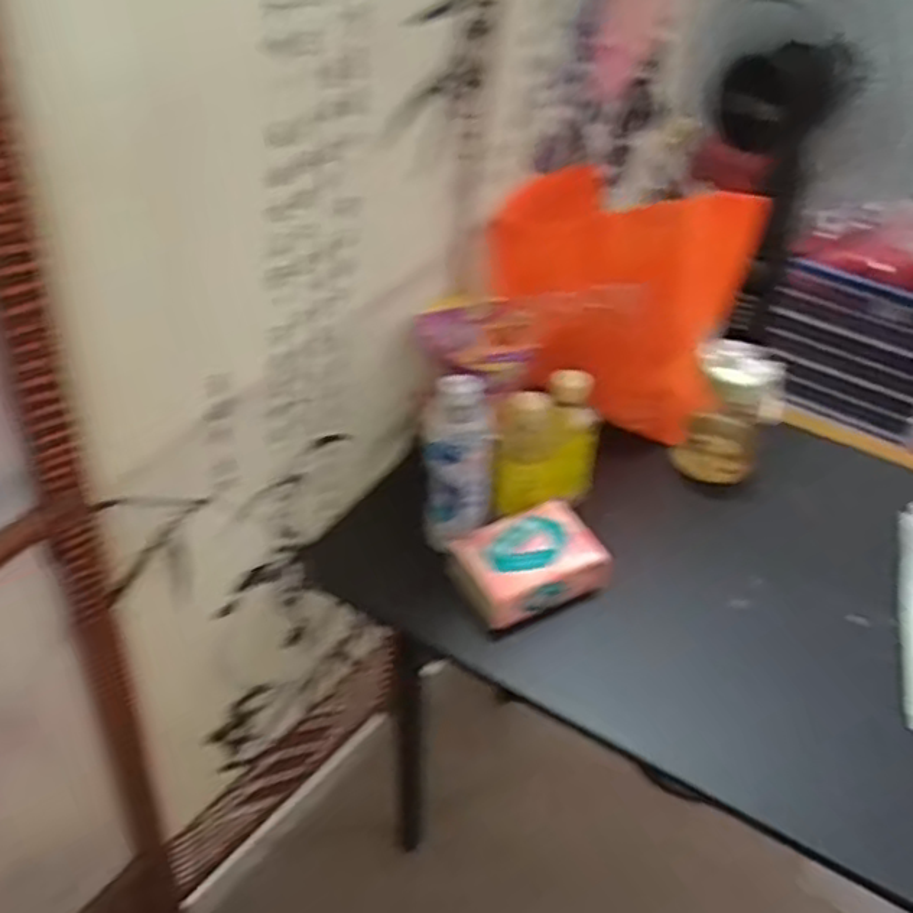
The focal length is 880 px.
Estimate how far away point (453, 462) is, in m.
0.895
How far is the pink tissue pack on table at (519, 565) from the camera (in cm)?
93.5
